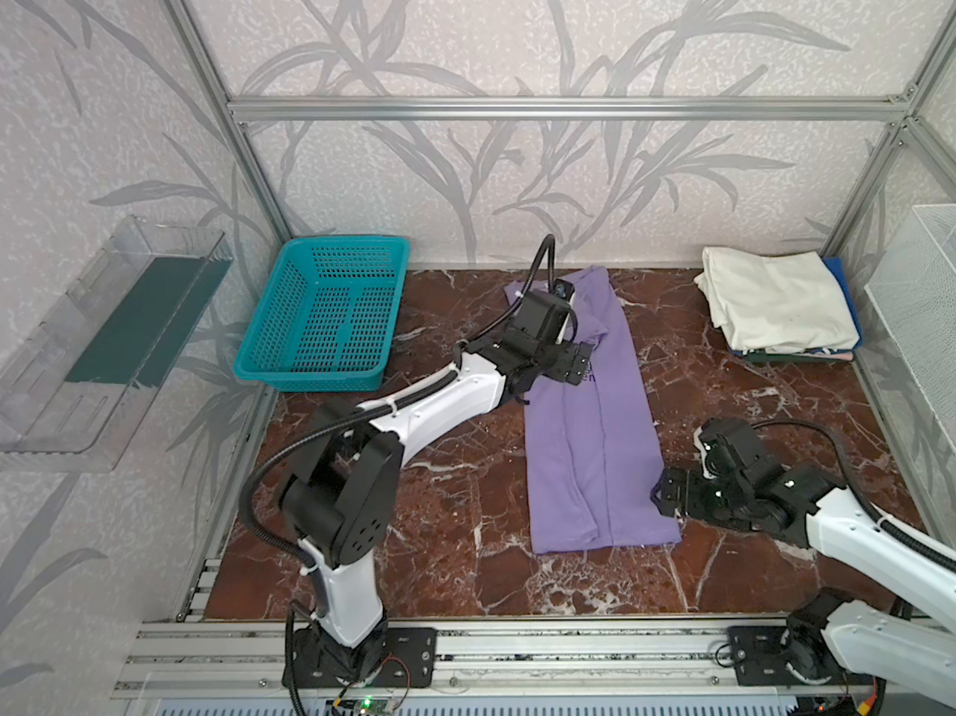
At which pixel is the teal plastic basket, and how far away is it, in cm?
(328, 319), 114.3 cm
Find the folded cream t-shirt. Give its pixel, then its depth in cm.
(790, 301), 106.1 cm
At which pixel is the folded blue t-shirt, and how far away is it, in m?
(836, 264), 1.203 m
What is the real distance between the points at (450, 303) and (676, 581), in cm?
68.8
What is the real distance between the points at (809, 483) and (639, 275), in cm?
69.5
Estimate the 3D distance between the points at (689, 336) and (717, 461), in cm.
47.3
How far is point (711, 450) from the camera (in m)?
0.69
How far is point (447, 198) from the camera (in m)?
1.15
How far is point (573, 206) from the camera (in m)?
1.17
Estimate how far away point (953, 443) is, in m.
0.75
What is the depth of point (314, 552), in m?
0.52
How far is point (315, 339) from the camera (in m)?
1.11
